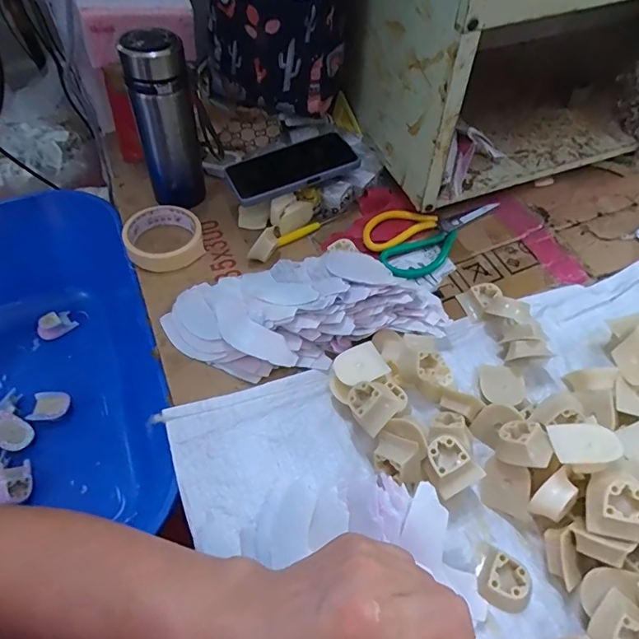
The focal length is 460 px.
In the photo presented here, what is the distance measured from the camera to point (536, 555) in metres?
0.393

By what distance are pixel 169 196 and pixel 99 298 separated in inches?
11.24

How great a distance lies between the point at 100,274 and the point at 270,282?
44.3 cm

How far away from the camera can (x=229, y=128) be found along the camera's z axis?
66.4cm

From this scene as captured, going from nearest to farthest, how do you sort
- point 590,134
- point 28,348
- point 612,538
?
point 612,538 → point 590,134 → point 28,348

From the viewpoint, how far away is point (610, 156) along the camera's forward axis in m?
0.630

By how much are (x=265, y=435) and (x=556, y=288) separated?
1.245 ft

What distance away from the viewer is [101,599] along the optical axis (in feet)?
0.775

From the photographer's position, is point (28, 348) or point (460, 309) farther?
point (28, 348)

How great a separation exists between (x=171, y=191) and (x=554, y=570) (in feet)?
1.927

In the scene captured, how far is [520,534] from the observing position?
0.403 m

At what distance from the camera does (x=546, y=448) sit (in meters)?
0.383

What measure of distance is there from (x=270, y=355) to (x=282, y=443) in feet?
0.289

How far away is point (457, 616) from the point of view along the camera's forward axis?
194 mm

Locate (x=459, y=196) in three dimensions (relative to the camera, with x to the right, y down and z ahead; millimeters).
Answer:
(172, -152, 570)

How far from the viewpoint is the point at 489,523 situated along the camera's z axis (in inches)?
16.08

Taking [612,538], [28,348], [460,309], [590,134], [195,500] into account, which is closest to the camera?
[612,538]

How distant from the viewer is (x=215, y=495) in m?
0.413

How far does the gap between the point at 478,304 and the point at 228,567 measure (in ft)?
1.252

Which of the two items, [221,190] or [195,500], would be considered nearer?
[195,500]

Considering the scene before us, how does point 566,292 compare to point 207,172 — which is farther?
point 207,172

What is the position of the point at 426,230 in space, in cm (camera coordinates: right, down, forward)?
(13.7, -11.4, 59.6)

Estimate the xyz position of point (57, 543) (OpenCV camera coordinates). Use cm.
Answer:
(-14.6, 12.5, 25.8)
